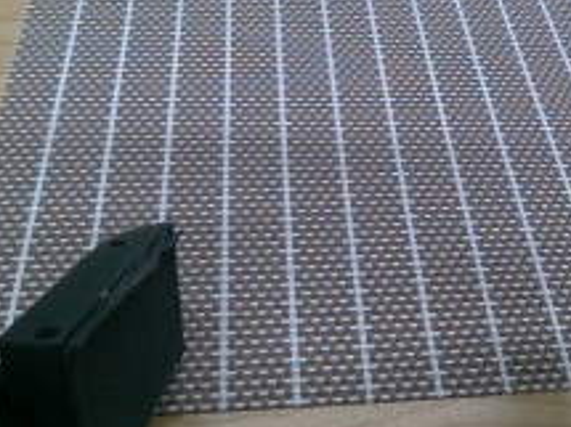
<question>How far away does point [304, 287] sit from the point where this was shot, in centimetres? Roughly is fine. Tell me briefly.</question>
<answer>Point [304, 287] is at a depth of 11 centimetres.</answer>
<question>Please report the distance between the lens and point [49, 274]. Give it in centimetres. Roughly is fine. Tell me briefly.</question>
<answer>Relative to the camera, point [49, 274] sits at a depth of 12 centimetres.</answer>
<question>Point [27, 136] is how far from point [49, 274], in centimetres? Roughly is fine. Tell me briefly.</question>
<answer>The segment joining point [49, 274] and point [27, 136] has a length of 4 centimetres.</answer>
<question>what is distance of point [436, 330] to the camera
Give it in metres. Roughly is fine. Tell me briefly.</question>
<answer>Along the camera's viewing axis, point [436, 330] is 0.11 metres out.</answer>
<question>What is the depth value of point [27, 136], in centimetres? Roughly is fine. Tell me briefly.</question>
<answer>Relative to the camera, point [27, 136] sits at a depth of 13 centimetres.</answer>
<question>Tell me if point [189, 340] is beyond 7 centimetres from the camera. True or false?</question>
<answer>true</answer>
